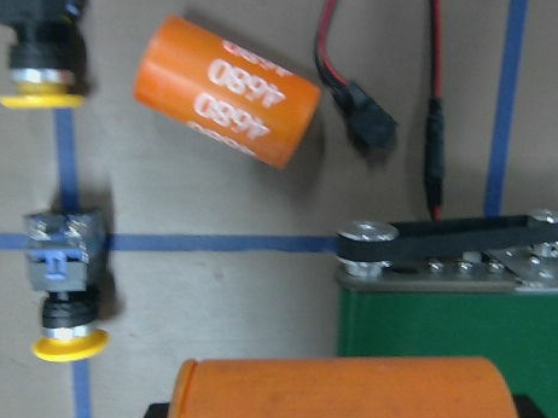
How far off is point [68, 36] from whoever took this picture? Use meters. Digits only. 0.275
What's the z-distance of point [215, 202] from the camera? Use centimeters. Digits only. 30.1
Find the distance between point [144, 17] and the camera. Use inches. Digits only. 10.8
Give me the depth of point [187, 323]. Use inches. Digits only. 12.6
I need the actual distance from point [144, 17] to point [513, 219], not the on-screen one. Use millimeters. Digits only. 201
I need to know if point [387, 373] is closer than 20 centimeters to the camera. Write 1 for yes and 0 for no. 1
